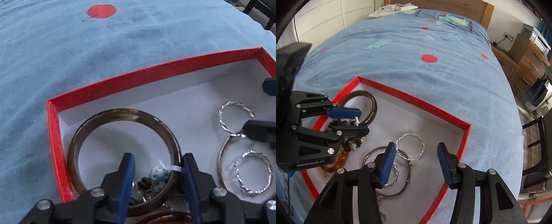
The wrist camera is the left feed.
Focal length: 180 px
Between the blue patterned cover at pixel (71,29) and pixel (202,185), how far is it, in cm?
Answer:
22 cm
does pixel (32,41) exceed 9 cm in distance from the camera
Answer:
Yep
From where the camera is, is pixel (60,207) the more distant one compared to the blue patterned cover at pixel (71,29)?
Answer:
Nope
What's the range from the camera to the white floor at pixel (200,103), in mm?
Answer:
152 mm
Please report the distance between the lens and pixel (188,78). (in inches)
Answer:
6 in
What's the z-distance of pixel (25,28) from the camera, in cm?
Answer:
21 cm
